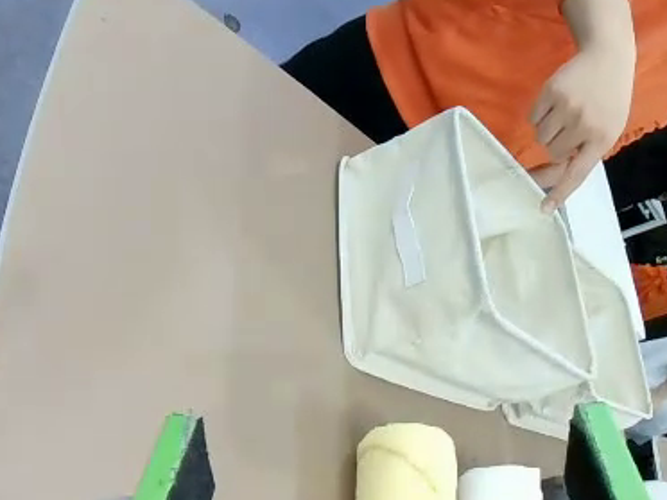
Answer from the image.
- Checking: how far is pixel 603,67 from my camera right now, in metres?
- 0.480 m.
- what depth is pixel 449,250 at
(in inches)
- 20.3 in.
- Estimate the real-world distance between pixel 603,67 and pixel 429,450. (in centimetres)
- 33.6 cm.
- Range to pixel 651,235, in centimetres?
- 403.3 cm.
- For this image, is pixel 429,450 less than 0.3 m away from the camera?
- No.
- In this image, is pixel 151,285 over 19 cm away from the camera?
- Yes.
